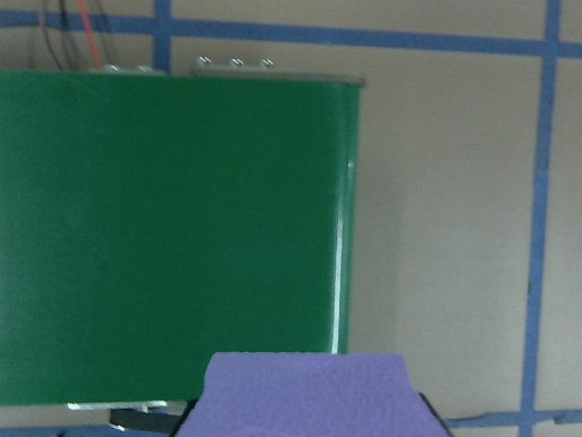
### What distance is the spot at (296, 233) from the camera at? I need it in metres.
Approximately 0.245 m

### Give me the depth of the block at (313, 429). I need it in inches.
Approximately 4.7 in

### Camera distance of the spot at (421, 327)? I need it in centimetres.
Approximately 33.2 cm

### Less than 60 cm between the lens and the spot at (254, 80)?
Yes

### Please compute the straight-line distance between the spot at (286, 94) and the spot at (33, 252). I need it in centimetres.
Approximately 13.2 cm

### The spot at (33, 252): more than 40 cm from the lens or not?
No

